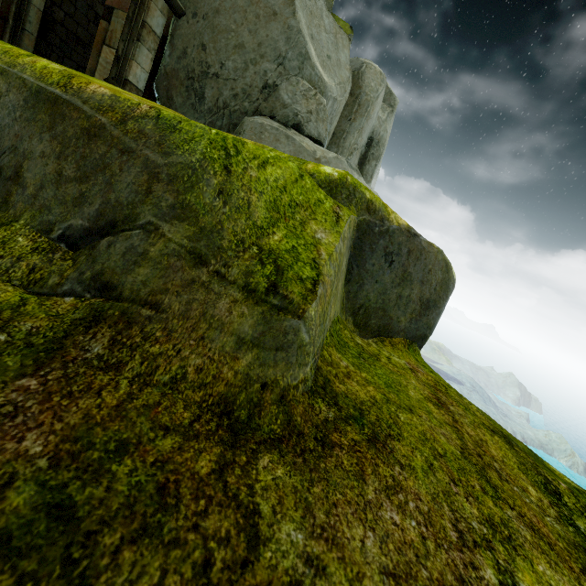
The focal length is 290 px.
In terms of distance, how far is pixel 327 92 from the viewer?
7.98 m

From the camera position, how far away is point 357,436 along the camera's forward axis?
3.78 ft

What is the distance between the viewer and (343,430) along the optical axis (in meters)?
1.15

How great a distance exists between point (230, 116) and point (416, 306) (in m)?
7.08

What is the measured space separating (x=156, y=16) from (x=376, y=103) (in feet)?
29.2

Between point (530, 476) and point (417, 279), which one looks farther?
point (417, 279)

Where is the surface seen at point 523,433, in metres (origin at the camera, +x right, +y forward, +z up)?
(41.65, 53.00, -25.42)

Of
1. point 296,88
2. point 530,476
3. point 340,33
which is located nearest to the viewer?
point 530,476

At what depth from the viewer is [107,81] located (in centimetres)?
591

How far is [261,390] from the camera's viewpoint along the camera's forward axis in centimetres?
104

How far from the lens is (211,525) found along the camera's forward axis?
664 millimetres

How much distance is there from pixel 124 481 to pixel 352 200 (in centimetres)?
219

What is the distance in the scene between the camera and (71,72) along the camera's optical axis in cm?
162

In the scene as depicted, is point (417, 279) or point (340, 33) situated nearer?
point (417, 279)

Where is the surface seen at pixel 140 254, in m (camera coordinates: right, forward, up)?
(-0.57, 1.10, 0.15)

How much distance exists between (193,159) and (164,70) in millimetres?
9201

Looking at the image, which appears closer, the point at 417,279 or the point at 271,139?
the point at 417,279

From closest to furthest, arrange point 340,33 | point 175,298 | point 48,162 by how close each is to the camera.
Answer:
point 175,298 < point 48,162 < point 340,33

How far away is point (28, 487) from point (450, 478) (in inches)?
56.2

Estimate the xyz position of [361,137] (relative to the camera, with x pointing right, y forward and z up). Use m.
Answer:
(2.89, 12.40, 6.57)

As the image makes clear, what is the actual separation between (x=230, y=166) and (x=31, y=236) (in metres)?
0.89

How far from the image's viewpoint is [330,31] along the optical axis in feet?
29.7

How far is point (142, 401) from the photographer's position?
85 cm
